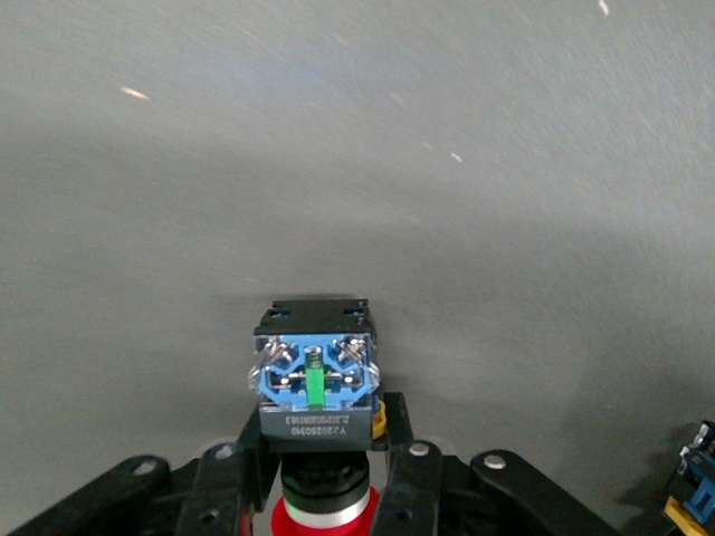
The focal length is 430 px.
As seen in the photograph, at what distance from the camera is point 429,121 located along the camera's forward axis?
137mm

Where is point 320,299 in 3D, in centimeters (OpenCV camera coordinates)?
(-1.5, 1.0, 15.5)

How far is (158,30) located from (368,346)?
0.115 m

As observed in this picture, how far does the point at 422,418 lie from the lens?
0.552ft

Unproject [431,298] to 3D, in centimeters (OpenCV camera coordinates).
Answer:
(2.5, 0.9, 15.4)

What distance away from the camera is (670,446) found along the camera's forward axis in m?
0.170

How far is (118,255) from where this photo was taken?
0.152 meters

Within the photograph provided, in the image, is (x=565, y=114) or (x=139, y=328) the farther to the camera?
(x=139, y=328)

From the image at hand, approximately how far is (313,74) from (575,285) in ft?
0.373

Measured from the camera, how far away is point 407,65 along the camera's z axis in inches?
5.23

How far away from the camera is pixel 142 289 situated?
0.155 meters

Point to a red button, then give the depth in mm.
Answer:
[315,385], 124 mm

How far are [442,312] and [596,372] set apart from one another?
0.064 metres

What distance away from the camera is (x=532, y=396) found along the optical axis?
16.5 centimetres

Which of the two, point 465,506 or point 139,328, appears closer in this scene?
point 465,506

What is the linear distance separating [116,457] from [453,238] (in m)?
0.161

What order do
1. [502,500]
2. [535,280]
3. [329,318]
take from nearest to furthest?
[502,500] < [329,318] < [535,280]

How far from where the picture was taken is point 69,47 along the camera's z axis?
0.133 meters
